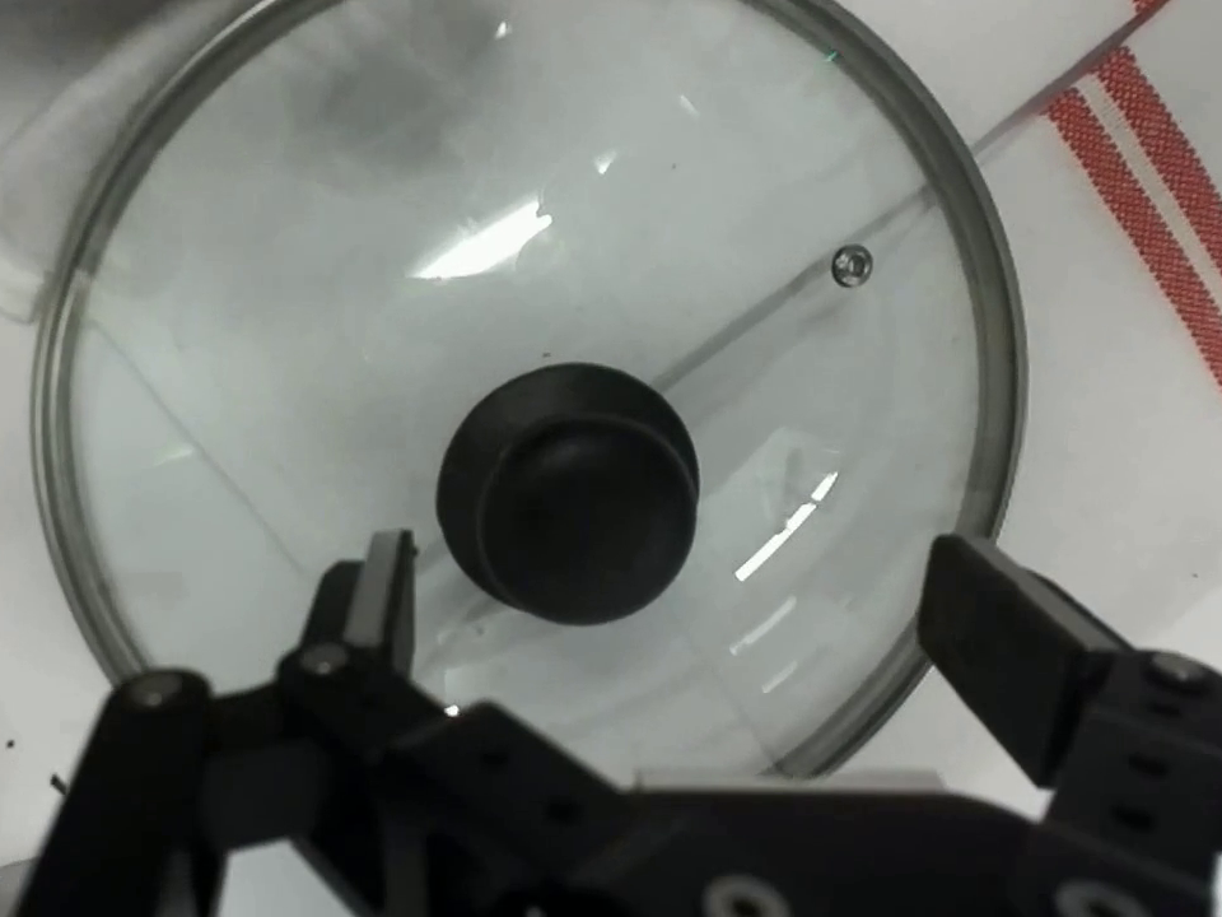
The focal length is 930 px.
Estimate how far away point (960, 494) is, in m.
0.257
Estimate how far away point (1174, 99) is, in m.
0.235
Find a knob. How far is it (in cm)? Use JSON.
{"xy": [587, 518], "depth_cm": 18.6}
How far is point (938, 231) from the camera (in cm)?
23.9
